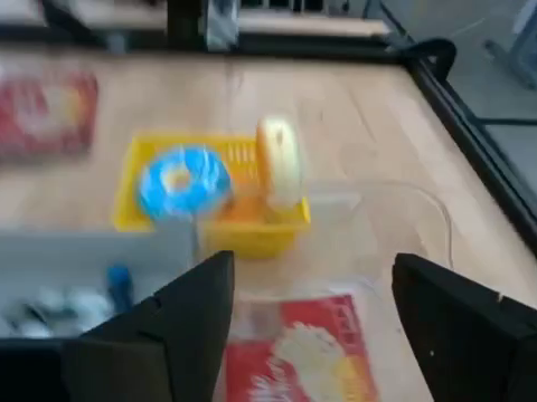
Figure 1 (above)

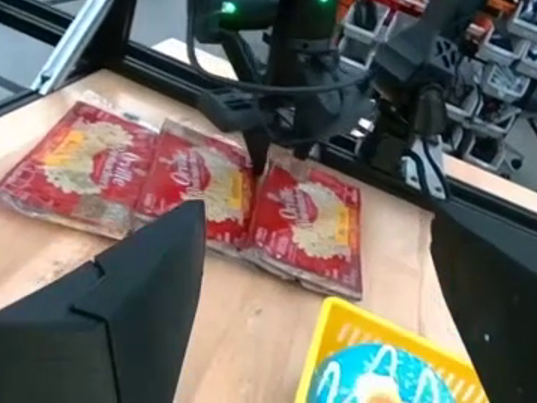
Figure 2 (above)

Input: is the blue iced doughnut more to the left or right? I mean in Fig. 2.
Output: Right
